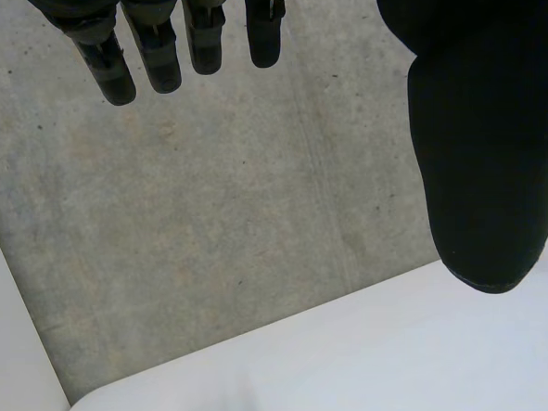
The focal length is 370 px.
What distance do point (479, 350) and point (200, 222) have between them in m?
0.481

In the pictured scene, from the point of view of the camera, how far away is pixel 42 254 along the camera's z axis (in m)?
0.627

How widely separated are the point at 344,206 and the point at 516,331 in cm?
34.8

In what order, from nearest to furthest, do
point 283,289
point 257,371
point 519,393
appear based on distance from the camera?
point 519,393 → point 257,371 → point 283,289

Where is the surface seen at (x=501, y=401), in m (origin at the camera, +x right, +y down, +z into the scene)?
(0.252, 0.217, 0.397)

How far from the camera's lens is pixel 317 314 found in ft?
2.302

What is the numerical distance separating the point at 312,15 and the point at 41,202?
0.583 metres

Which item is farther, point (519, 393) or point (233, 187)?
point (233, 187)

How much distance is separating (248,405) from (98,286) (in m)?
0.341

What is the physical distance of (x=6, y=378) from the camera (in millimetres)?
522

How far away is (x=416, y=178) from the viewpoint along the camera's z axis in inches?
29.48

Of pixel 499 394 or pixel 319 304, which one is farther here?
pixel 319 304

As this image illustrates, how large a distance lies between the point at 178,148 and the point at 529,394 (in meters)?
0.603

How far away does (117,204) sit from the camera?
641mm

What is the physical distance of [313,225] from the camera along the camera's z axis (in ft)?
2.355

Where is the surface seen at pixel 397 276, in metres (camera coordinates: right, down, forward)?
(0.260, 0.150, 0.761)

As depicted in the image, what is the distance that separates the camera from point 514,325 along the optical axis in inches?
19.97

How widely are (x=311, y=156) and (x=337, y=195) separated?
0.307 feet

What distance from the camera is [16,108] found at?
1.942ft

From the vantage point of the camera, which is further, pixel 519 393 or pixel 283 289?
pixel 283 289

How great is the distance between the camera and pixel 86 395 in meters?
0.658

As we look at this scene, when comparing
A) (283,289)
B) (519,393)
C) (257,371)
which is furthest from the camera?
(283,289)

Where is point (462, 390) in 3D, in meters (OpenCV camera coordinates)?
(0.224, 0.220, 0.427)
